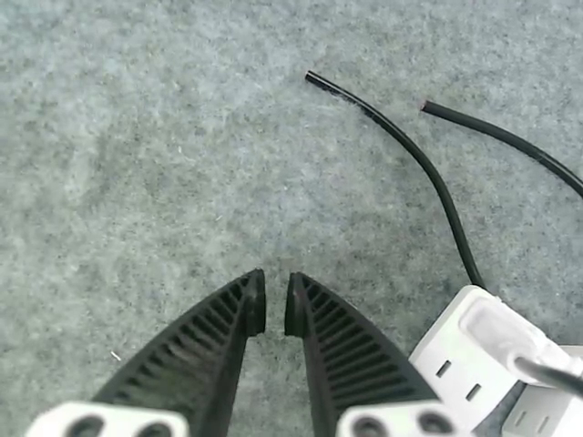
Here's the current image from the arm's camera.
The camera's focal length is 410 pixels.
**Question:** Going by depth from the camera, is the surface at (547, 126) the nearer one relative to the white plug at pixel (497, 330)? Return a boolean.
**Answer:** False

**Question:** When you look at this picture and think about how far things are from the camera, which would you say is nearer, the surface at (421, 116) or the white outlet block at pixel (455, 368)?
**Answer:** white outlet block at pixel (455, 368)

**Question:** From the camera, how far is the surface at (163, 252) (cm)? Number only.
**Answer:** 15.6

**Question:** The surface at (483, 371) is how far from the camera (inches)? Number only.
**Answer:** 6.0

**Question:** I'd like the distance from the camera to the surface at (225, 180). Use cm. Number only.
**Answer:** 16.7

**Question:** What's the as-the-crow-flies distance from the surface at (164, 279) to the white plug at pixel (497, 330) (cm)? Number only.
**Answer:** 12.4

